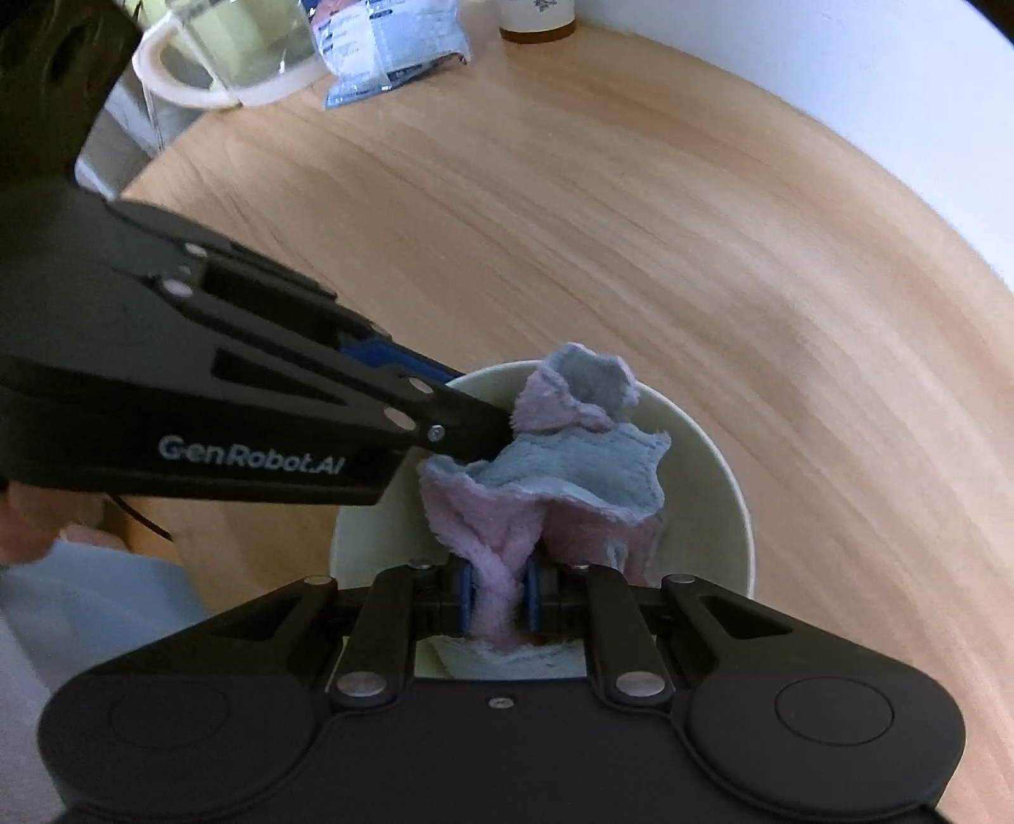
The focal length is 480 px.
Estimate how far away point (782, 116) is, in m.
0.228
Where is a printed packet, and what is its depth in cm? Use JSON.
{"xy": [386, 47], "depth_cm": 26.7}
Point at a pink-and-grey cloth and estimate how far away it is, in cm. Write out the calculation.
Position in the image: (570, 469)
Edge pixels: (447, 547), (664, 432)
Size in the image = sqrt((664 - 447)**2 + (547 - 432)**2) = 246 px
True size ~ 6.0 cm
Depth = focal length * true size / size in the image = 480 * 6.0 / 246 = 11.7 cm
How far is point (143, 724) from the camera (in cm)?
3.7
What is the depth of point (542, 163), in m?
0.246
